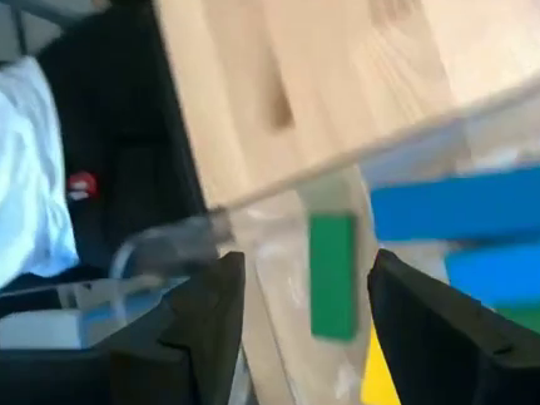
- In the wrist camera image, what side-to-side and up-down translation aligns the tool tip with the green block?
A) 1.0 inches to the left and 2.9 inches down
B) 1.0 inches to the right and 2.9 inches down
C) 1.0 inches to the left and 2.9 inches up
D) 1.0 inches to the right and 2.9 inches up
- B) 1.0 inches to the right and 2.9 inches down
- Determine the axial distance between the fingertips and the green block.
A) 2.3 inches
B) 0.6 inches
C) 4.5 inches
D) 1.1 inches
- C) 4.5 inches
